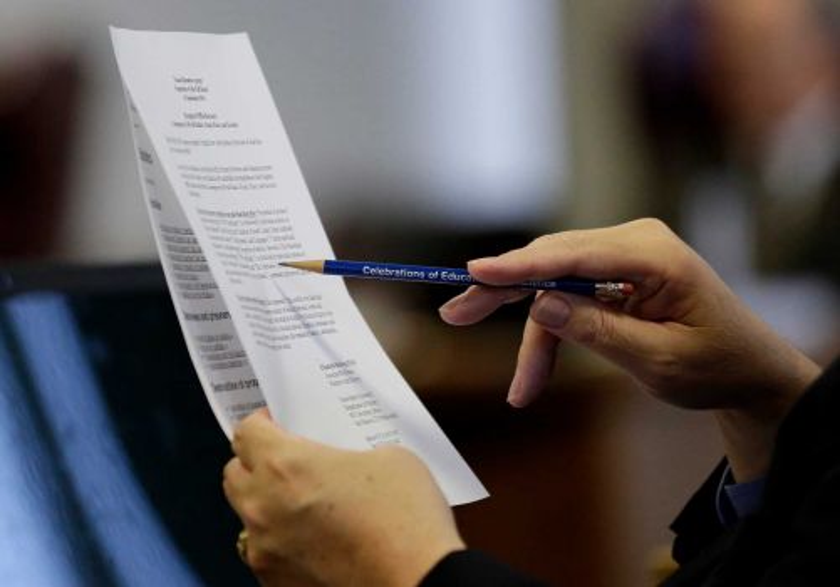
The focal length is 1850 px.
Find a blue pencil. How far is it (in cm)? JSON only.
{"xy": [458, 277], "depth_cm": 93.5}
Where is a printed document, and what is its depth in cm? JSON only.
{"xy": [245, 247], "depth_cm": 91.4}
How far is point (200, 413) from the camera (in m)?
1.119
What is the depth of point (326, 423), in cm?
89.8
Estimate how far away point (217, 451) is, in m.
1.111
